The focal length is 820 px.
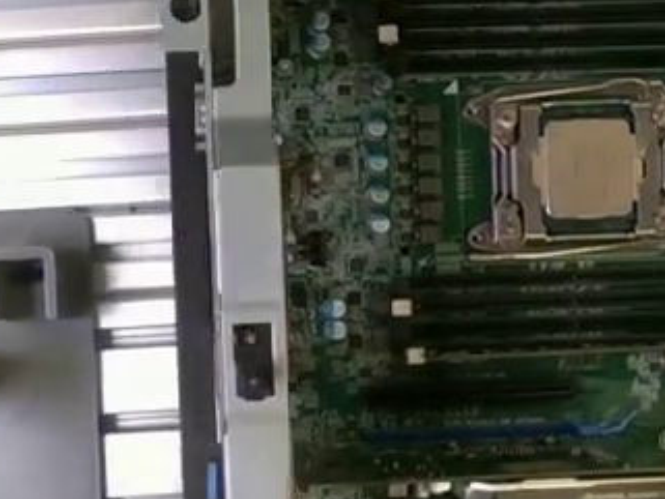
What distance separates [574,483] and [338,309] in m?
0.115

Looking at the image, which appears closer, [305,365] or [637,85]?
[305,365]

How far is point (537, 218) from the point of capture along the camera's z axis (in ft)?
1.223

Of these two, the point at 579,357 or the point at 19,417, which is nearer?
the point at 19,417

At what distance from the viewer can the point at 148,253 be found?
36.9 cm

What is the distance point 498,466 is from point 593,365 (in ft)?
0.299

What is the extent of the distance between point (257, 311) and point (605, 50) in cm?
24.9

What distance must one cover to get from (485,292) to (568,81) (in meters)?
0.100

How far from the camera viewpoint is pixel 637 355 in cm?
38.3

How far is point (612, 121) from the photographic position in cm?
38.0

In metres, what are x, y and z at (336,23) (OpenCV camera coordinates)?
(0.001, -0.098, 0.371)

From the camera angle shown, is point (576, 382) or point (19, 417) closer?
point (19, 417)

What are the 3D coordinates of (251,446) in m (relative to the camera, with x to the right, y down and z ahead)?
(-0.021, 0.050, 0.204)

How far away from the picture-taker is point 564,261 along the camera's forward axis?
0.381m

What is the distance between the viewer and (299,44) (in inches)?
14.48

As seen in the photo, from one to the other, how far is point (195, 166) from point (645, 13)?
0.684ft

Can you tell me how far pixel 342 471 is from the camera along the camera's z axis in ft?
1.003

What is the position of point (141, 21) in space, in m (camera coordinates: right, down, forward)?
(-0.088, -0.105, 0.376)

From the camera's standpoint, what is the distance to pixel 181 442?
0.361 metres

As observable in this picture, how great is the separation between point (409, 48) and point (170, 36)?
6.60 inches

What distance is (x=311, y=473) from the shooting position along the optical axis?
11.94 inches
